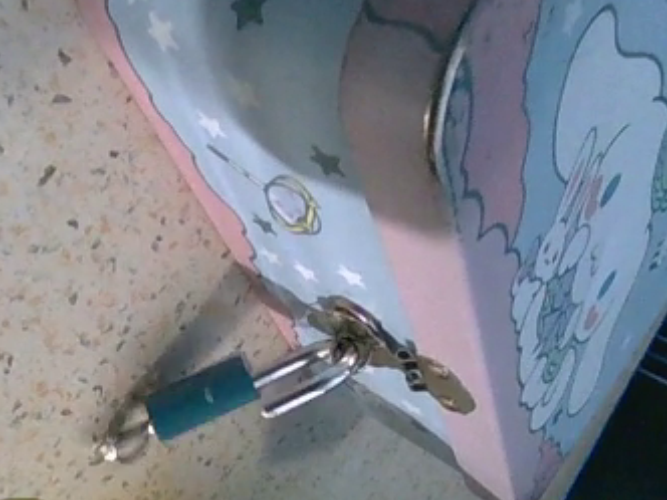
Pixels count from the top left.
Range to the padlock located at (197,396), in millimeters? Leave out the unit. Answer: 177
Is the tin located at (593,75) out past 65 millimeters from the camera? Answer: Yes.
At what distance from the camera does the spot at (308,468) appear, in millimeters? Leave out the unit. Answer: 276
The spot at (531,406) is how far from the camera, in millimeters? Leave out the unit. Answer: 175
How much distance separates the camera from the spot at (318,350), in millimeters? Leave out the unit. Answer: 181
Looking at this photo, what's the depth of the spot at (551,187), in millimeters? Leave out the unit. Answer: 129
